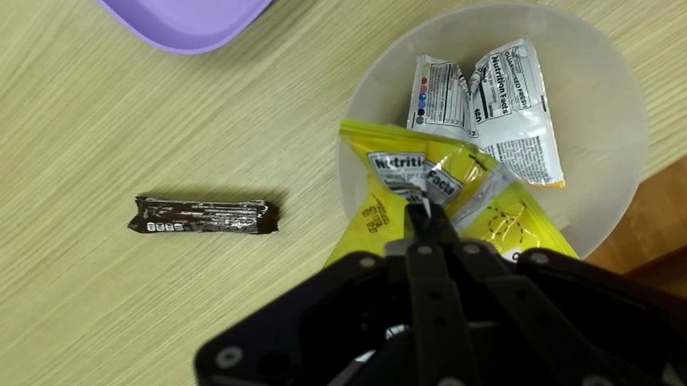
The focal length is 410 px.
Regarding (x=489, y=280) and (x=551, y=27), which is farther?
(x=551, y=27)

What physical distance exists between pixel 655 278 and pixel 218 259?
3.757 ft

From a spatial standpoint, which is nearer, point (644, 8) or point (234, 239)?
point (644, 8)

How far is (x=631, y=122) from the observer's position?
0.26 meters

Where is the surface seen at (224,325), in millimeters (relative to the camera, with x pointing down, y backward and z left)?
(140, -439, 125)

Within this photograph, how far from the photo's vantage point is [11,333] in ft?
1.52

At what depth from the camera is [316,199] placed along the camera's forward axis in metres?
0.38

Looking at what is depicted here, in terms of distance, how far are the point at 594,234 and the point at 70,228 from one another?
1.517 feet

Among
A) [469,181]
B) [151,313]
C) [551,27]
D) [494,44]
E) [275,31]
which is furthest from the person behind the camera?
[151,313]

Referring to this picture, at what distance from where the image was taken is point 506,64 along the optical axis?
0.953 feet

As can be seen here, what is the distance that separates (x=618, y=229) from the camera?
1.12 metres

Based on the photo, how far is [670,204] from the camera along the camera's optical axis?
3.532 ft

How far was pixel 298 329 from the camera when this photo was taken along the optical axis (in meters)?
0.09

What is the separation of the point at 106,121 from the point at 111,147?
0.02m

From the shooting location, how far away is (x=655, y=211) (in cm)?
108.9

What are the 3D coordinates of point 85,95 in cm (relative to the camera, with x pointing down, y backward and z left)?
(-8.6, -36.5, 22.7)

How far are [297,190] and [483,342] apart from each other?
0.30 metres

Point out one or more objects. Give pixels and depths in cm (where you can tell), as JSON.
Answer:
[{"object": "bowl", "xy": [620, 118], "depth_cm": 26.6}, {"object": "silver packet", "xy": [519, 115], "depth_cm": 30.5}, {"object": "brown bar", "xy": [205, 216], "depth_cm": 37.1}, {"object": "yellow bag", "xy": [363, 231]}]
